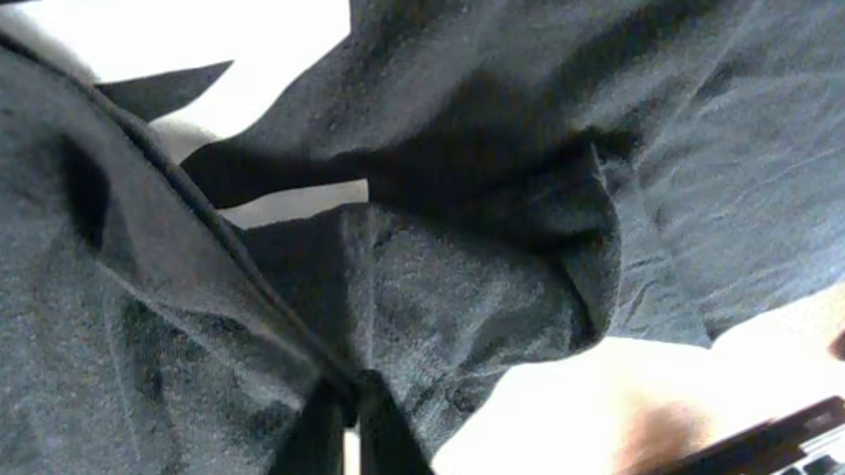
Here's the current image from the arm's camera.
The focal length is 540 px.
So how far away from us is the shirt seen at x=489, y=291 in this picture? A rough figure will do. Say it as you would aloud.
Five inches
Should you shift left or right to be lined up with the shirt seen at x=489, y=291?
Right
